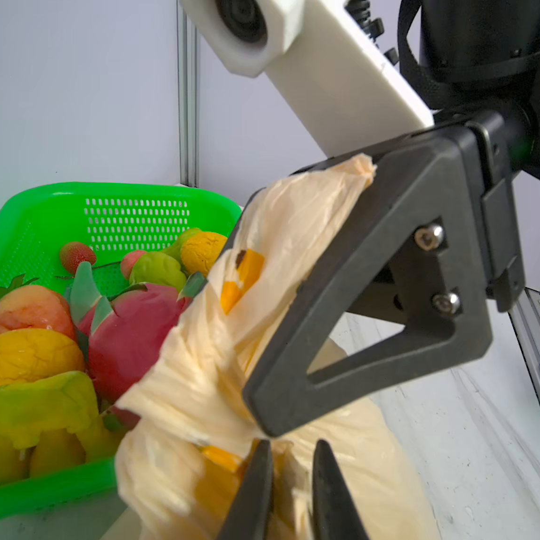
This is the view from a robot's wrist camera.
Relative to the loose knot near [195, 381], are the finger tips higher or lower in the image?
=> The finger tips are lower in the image.
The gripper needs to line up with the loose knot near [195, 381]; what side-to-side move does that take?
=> Close to 0.026m left.
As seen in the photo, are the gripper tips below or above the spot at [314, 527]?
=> The gripper tips appear above the spot at [314, 527] in the photo.
